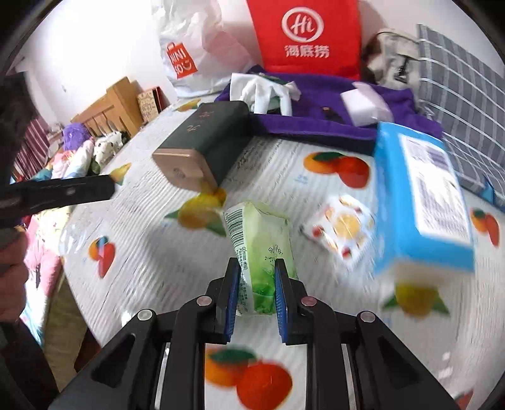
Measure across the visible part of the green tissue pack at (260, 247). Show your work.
Real size ≈ 7.0 cm
Endpoints: (254, 202), (270, 314)
Apparent size = √((270 − 254)² + (314 − 202)²) = 113 px
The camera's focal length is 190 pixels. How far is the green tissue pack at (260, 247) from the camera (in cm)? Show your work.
Depth = focal length × real size ÷ apparent size = 190 × 7.0 ÷ 113 = 11.8 cm
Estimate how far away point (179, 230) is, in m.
0.207
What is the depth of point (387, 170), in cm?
14.0
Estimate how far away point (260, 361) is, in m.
0.122
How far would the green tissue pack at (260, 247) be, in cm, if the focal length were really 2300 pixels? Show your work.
Depth = focal length × real size ÷ apparent size = 2300 × 7.0 ÷ 113 = 142.5 cm
